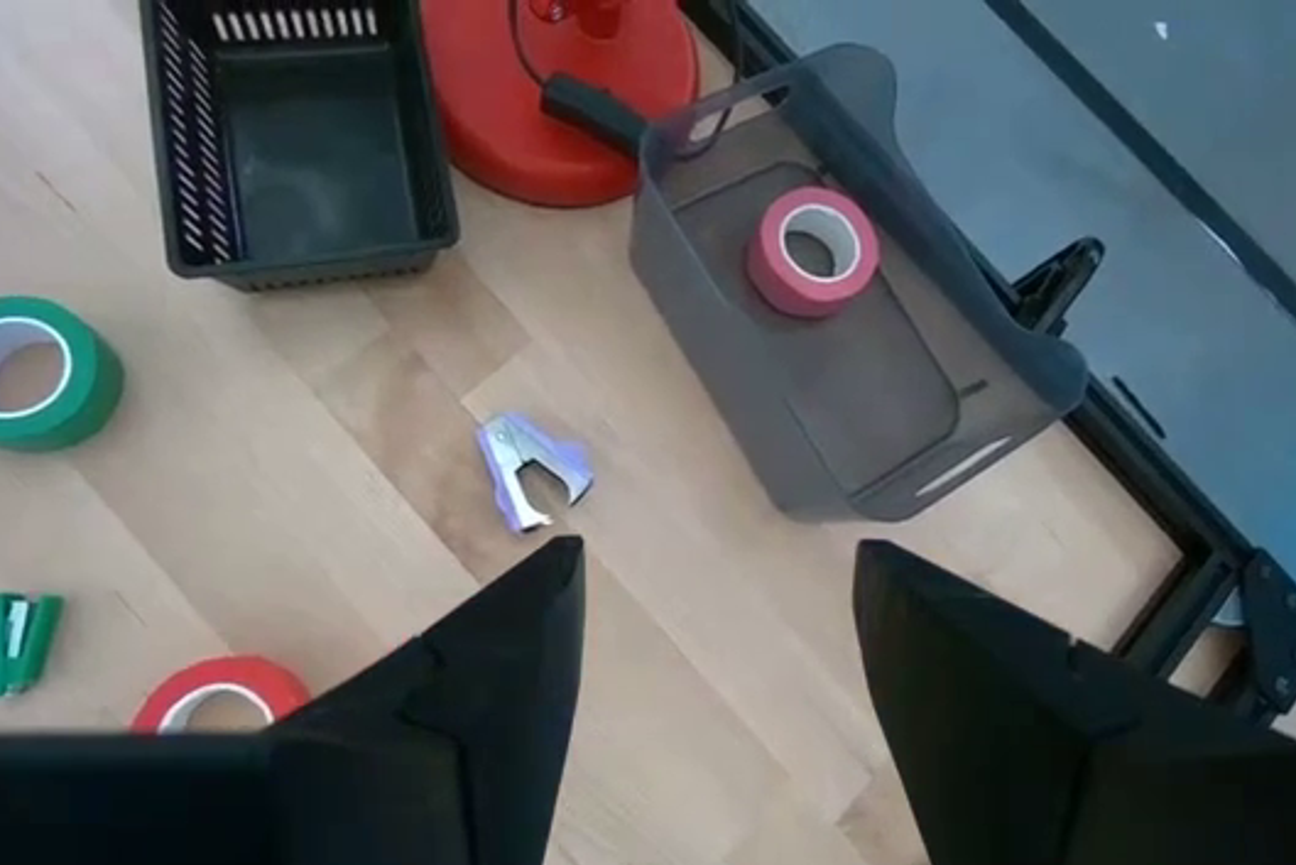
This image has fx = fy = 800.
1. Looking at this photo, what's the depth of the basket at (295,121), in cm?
Approximately 38.9 cm.
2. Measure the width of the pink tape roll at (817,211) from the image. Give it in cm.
That'd be about 6.6 cm.
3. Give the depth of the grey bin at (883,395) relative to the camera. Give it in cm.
41.9 cm from the camera.
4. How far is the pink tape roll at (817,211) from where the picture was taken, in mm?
Its depth is about 405 mm.
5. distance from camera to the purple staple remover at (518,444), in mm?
I'd say 361 mm.
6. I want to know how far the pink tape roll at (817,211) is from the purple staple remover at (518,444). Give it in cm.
approx 19.2 cm
